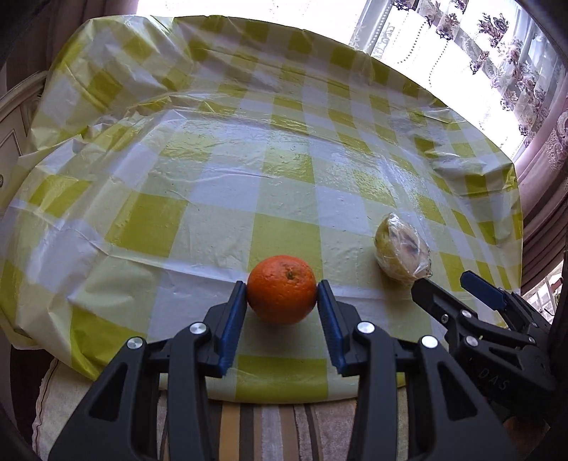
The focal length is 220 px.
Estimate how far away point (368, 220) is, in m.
0.215
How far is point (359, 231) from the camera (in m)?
0.202
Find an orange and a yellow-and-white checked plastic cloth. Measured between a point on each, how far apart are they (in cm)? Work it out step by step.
Orange: pixel (280, 285), depth ~ 10.8 cm
Yellow-and-white checked plastic cloth: pixel (192, 149), depth ~ 21.1 cm
Gap across the image ~ 15.3 cm
Depth gap = 21.1 - 10.8 = 10.3 cm
Distance = sqrt(gap across the image**2 + depth gap**2) = sqrt(15.3**2 + 10.3**2) = 18.4 cm
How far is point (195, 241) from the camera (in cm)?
15.0
